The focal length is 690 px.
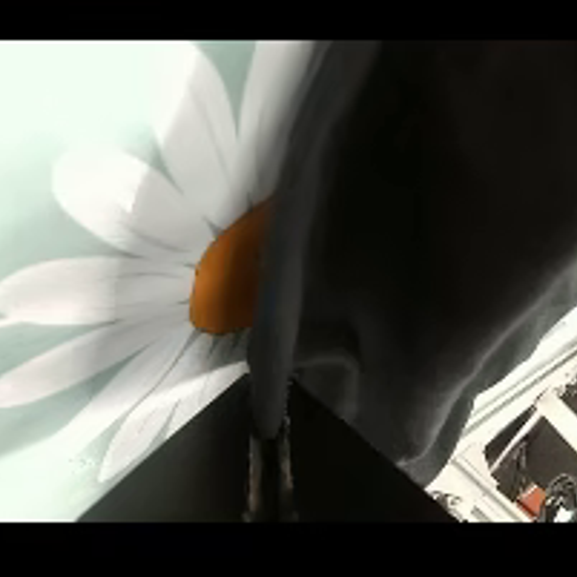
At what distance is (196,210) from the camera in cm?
12.8

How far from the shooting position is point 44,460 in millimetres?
145

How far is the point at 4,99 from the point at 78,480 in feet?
0.323

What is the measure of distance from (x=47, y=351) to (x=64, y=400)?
0.64 inches

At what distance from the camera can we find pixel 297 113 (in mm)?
130

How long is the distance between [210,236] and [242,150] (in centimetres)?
1.9

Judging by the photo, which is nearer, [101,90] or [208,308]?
[101,90]

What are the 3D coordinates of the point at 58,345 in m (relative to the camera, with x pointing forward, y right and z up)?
(0.125, -0.042, -0.011)

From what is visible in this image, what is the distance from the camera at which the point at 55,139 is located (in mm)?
98

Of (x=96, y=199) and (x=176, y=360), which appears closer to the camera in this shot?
(x=96, y=199)

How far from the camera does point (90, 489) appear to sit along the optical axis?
0.540 ft

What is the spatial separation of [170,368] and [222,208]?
0.139ft

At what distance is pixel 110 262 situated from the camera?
0.397 feet

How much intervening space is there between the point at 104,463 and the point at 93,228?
2.81 inches

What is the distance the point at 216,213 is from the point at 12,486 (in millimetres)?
72

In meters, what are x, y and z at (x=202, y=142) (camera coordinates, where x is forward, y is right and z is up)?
(0.118, -0.015, 0.025)

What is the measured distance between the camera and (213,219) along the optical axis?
133mm

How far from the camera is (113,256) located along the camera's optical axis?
4.75 inches

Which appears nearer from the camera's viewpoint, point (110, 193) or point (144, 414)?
point (110, 193)

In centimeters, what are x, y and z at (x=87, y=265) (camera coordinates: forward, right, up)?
(11.8, -3.4, 0.4)

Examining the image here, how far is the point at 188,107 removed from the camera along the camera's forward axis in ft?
0.366
